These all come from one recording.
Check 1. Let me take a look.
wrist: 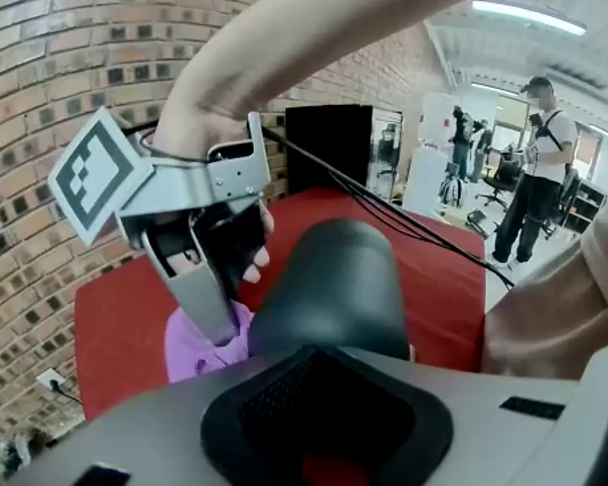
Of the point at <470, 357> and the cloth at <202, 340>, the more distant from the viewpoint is the point at <470, 357>.
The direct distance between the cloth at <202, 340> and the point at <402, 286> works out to 0.30 m.
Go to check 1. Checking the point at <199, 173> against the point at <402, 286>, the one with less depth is the point at <199, 173>.
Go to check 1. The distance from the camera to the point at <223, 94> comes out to 0.12 m.
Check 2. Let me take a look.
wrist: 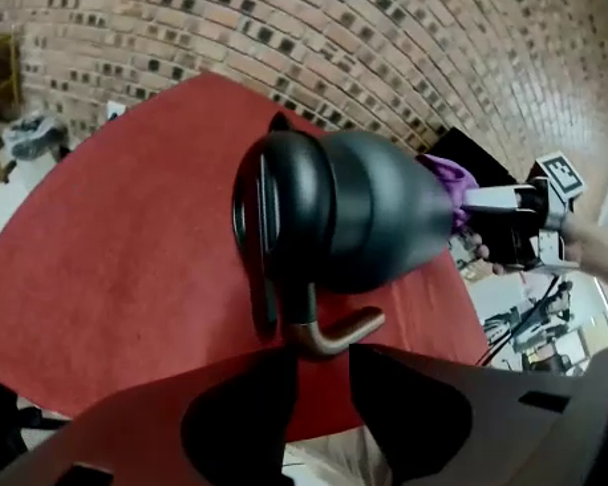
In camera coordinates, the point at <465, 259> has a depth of 0.76 m.
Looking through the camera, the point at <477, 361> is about 0.30 m away.
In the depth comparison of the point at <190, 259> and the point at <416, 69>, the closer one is the point at <190, 259>.
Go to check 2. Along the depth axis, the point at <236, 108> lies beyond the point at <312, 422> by 0.21 m.
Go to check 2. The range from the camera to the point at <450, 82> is 0.53 m.
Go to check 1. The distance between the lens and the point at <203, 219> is 0.14 m.
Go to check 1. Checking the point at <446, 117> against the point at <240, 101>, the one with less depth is the point at <240, 101>.
